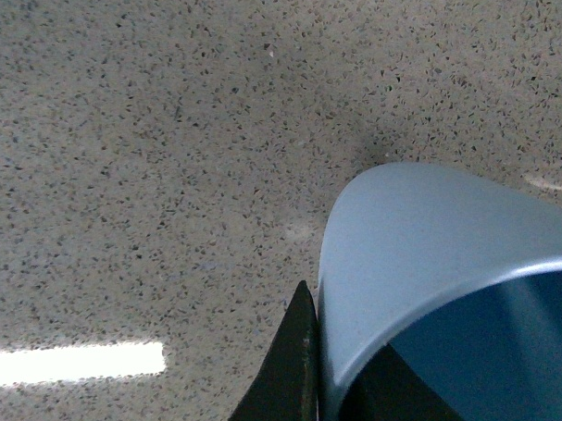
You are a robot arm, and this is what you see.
In camera coordinates, the surface at (x=418, y=25) has a depth of 0.170 m.
As the crow flies, the surface at (x=5, y=179) to the surface at (x=430, y=99) is 0.201 m.
The estimated distance from the surface at (x=273, y=31) to the surface at (x=418, y=25) is 0.067 m.
The depth of the surface at (x=362, y=24) is 0.167 m.
The surface at (x=241, y=259) appears at a camera distance of 0.178 m.
